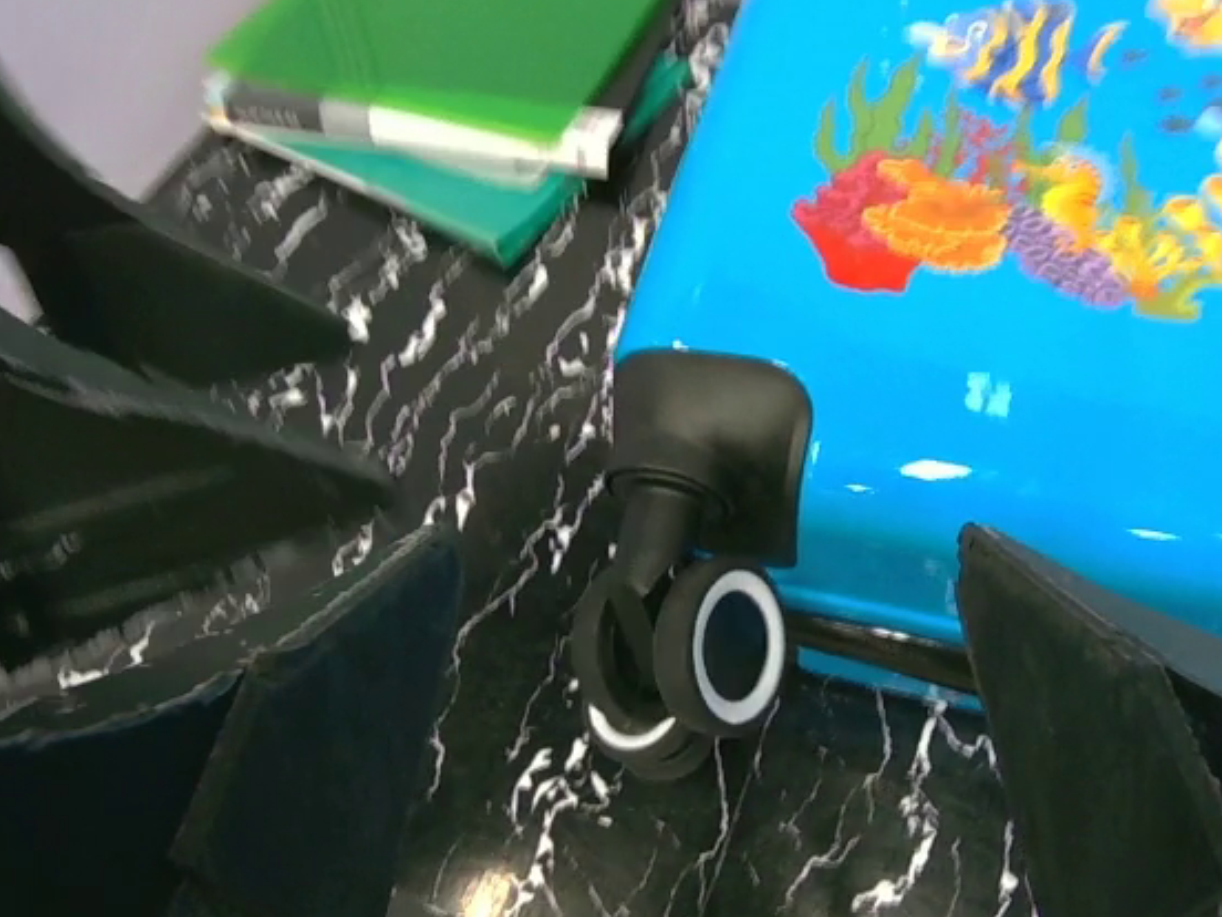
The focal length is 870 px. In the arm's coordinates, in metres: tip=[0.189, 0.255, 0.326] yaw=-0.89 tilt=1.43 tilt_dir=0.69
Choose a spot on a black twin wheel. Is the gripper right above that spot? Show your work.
Black twin wheel: pixel (718, 619)
Where the gripper would land: (787, 818)
Gap right in the picture ≈ -0.010 m
Gap up in the picture ≈ 0.027 m
Picture right, in the arm's axes = (cos(yaw), sin(yaw)) = (cos(-0.89), sin(-0.89)) = (0.629, -0.777)
Picture up, in the arm's axes = (-sin(yaw), cos(yaw)) = (0.777, 0.629)
Move = gap right × picture right + gap up × picture up = -0.010 × (0.629, -0.777) + 0.027 × (0.777, 0.629) = (0.015, 0.025) m
Target = tip + move = (0.189, 0.255) + (0.015, 0.025) = (0.204, 0.280) m
Length of the move = √(0.015² + 0.025²) = 0.029 m
Lined up (within 0.02 m)? 0.029 ≥ 0.02, so no
